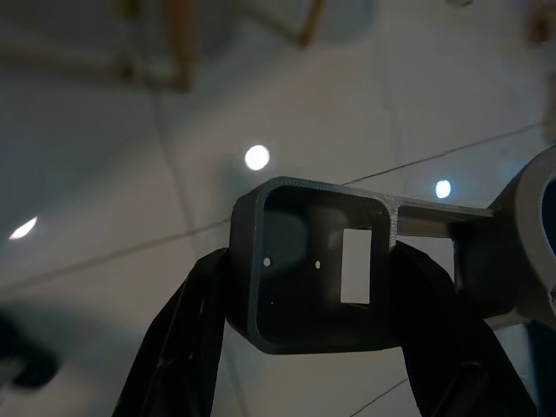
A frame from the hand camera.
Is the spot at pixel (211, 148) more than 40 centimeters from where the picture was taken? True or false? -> true
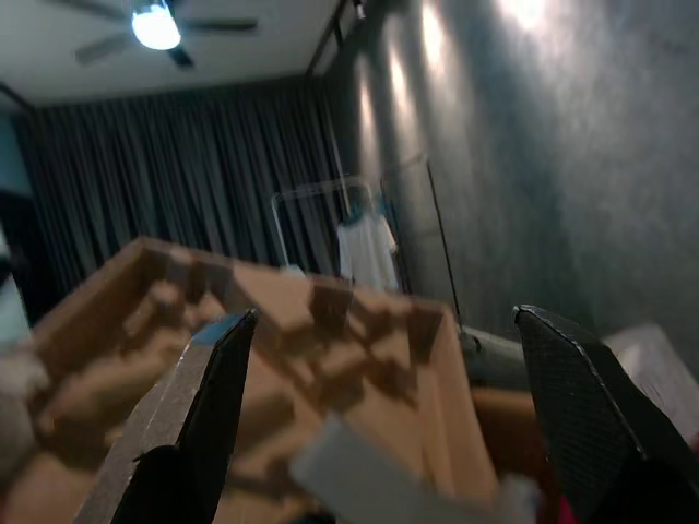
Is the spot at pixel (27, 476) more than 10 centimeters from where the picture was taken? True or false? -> true
